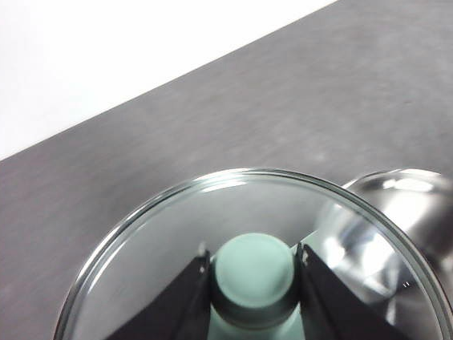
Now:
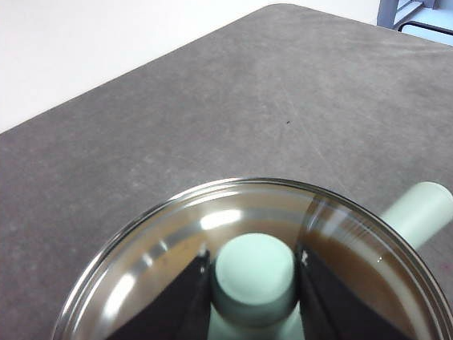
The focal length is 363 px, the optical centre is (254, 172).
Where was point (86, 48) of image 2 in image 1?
[239, 14]
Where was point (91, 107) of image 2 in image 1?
[236, 66]
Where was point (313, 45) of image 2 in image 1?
[434, 25]
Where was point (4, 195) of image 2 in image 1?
[181, 133]
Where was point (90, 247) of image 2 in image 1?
hidden
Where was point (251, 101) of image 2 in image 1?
[374, 77]
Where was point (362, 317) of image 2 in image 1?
on the gripper
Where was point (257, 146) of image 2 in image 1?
[379, 120]
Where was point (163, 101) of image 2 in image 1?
[296, 68]
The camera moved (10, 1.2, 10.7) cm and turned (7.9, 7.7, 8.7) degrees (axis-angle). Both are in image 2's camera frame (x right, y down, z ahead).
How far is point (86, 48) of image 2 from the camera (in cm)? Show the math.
In image 1: (239, 14)
Lens distortion: small
Without the rotation = (239, 14) rotated by (-7.9, -7.7, -8.7) degrees = (172, 76)
Disparity in x = 172 - 86 = 86 px
Pixels from centre = 172 - 254 = -82 px
Depth = (focal length * move right - pixels from centre * move ahead) / disparity = (363 * 10 - (-82) * 10.7) / 86 = (3630 - (-877.4)) / 86 = 4507.4 / 86 = 52.4 cm
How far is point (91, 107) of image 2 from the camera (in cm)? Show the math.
In image 1: (236, 66)
Lens distortion: small
Without the rotation = (236, 66) rotated by (-7.9, -7.7, -8.7) degrees = (176, 125)
Disparity in x = 176 - 91 = 85 px
Pixels from centre = 176 - 254 = -78 px
Depth = (focal length * move right - pixels from centre * move ahead) / disparity = (363 * 10 - (-78) * 10.7) / 85 = (3630 - (-834.6)) / 85 = 4464.6 / 85 = 52.5 cm
